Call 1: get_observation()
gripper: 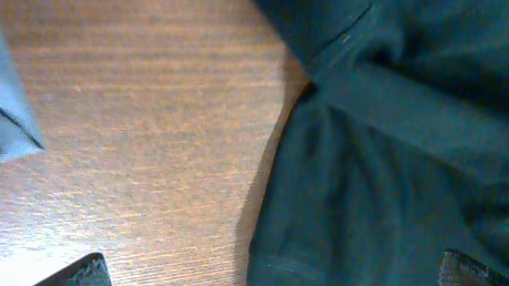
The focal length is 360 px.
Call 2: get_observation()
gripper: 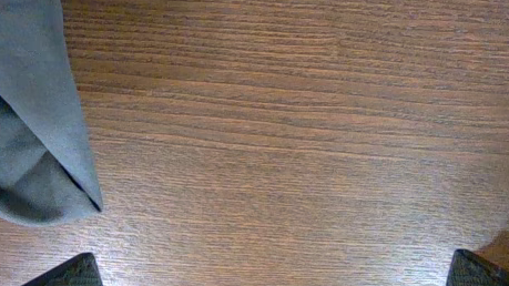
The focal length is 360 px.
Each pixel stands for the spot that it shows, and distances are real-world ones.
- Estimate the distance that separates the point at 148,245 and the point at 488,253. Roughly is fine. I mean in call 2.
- 20cm.
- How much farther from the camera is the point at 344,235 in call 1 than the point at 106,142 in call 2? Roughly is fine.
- 4cm.
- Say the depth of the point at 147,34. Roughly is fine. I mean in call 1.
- 20cm.
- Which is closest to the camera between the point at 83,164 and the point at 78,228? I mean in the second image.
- The point at 83,164.
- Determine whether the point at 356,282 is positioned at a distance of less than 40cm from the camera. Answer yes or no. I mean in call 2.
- Yes.
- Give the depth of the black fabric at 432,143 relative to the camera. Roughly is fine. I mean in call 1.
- 23cm.
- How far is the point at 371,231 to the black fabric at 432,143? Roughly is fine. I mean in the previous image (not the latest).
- 7cm.
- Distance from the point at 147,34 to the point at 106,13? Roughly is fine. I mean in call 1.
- 2cm.
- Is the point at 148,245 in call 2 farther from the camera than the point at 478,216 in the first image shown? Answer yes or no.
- No.
